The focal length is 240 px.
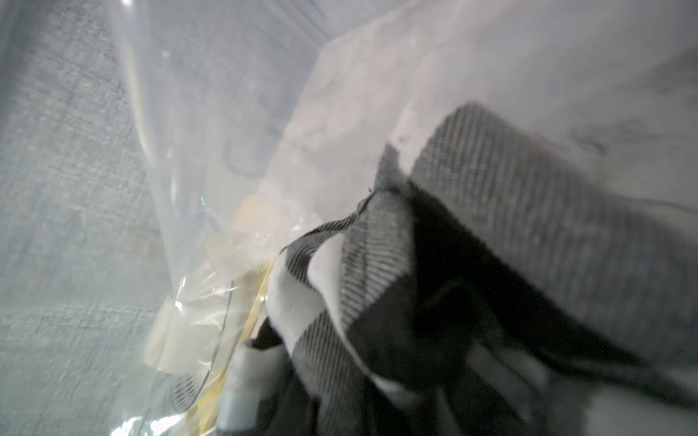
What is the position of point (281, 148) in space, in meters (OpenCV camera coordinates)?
(-0.112, -0.113, 0.473)

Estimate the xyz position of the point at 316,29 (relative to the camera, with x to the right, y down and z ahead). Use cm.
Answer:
(-4.6, -34.2, 49.2)

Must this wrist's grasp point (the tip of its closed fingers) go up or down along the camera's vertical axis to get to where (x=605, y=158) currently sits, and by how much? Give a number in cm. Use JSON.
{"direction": "up", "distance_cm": 7.3}

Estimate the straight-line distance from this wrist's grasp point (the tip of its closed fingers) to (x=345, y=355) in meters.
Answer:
0.029

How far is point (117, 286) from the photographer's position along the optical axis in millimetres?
478

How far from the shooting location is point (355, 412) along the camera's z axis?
0.059m

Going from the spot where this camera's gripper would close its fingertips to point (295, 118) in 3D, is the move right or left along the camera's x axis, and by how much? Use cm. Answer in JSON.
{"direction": "left", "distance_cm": 8.4}

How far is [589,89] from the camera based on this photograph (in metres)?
0.126

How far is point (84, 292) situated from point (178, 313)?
1.002 feet

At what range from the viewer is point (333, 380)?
66 millimetres

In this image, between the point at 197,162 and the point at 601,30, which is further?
the point at 197,162

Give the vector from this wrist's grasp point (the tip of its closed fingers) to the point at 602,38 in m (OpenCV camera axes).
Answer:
(0.138, -0.135, 0.033)

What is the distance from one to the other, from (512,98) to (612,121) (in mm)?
53

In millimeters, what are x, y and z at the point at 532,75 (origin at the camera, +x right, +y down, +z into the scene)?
(119, -78, 150)

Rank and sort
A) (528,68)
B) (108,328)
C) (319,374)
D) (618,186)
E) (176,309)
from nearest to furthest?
(319,374)
(618,186)
(528,68)
(176,309)
(108,328)

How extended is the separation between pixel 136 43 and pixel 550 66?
1.812ft

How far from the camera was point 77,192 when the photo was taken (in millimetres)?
414

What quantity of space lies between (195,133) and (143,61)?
0.123m

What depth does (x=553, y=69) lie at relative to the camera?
143 mm

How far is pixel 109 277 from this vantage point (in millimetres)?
468

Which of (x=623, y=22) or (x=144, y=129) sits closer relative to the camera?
(x=623, y=22)

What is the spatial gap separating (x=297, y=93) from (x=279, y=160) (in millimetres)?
150

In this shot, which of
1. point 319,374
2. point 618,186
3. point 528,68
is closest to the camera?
point 319,374

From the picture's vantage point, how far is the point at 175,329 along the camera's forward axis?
309 mm

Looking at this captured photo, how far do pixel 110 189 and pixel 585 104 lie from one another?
61.6 cm

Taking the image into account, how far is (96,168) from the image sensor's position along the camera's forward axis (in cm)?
41.7

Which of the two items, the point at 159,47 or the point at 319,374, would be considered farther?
the point at 159,47
